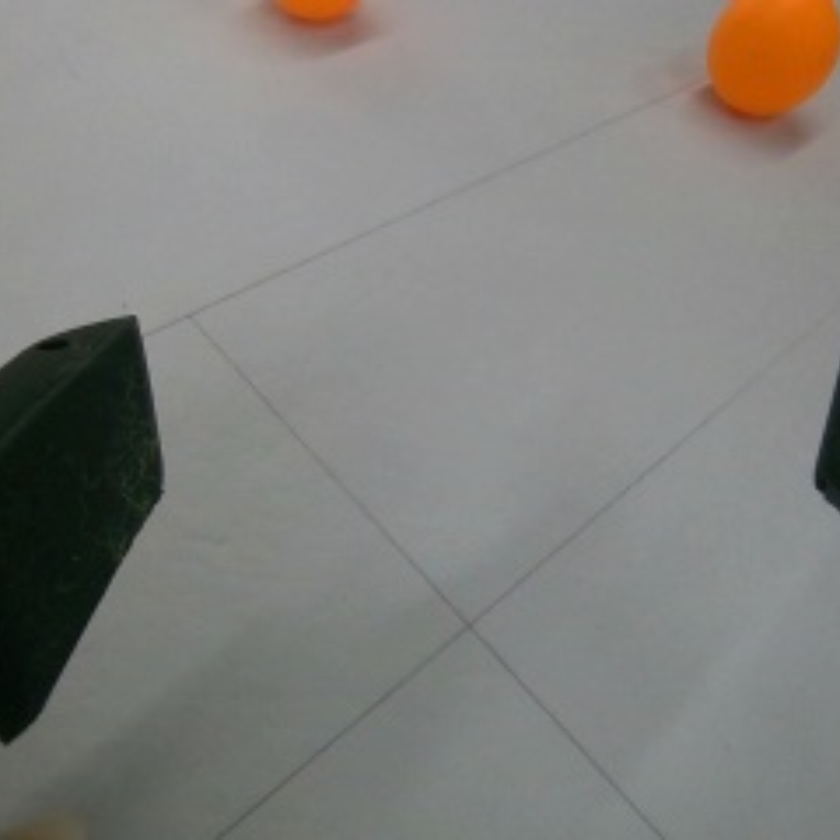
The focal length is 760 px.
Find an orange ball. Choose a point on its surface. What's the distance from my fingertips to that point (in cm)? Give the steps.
Where the fingertips would meet: pixel (473, 387), depth: about 10.8 cm
Orange ball: pixel (778, 36), depth: about 22.9 cm
Forward = object depth - fingertip depth = 22.9 - 10.8 = 12.1 cm
Right of the fingertips: about 9.8 cm
Down from the fingertips: about -11.2 cm
Straight-line distance = sqrt(forward^2 + right^2 + down^2) = sqrt(12.1^2 + 9.8^2 + (-11.2)^2) = 19.2 cm
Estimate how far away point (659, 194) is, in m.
0.22
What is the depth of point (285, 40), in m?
0.25
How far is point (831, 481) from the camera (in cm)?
9.3
